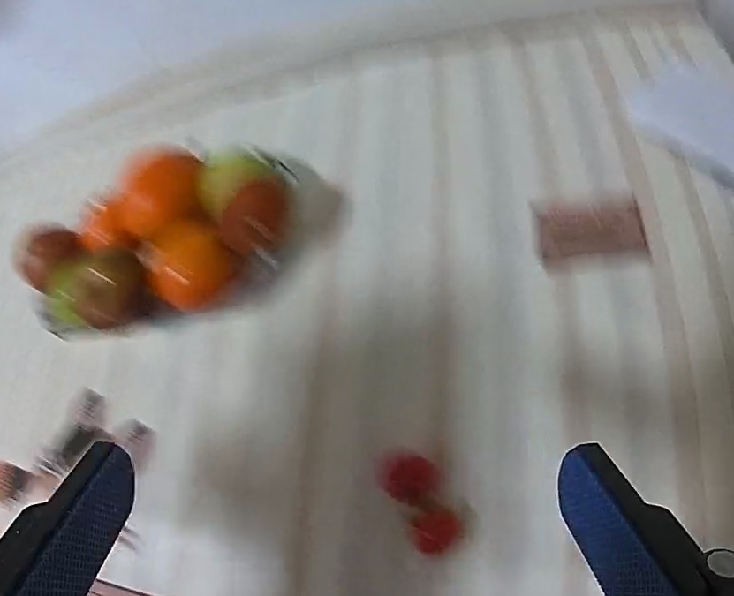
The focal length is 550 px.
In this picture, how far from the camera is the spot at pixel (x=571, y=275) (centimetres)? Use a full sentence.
From the viewpoint of this photo, the spot at pixel (x=571, y=275) is 32.7 cm away.
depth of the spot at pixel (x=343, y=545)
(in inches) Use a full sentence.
From where the picture was taken, the spot at pixel (x=343, y=545) is about 11.5 in away.
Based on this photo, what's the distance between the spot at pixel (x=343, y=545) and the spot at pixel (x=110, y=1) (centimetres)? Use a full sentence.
The real-world distance between the spot at pixel (x=343, y=545) and the spot at pixel (x=110, y=1) is approximately 51.6 cm.
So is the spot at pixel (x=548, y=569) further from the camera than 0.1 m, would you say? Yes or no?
yes
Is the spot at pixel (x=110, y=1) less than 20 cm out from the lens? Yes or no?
no
